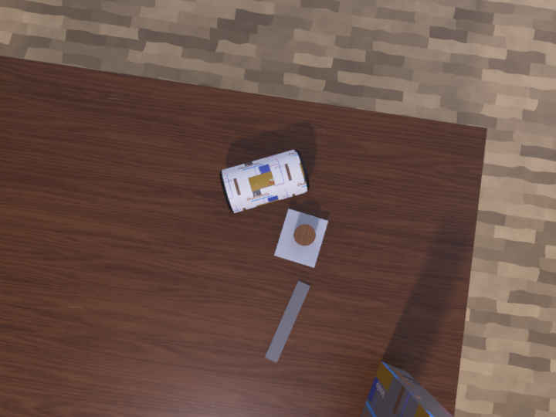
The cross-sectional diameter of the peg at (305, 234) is 3 centimetres.
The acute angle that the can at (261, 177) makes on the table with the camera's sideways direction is 16 deg.
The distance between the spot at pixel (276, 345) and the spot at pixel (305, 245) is 16 centimetres.
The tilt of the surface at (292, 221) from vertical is 90 deg.
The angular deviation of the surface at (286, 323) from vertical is 90 deg.
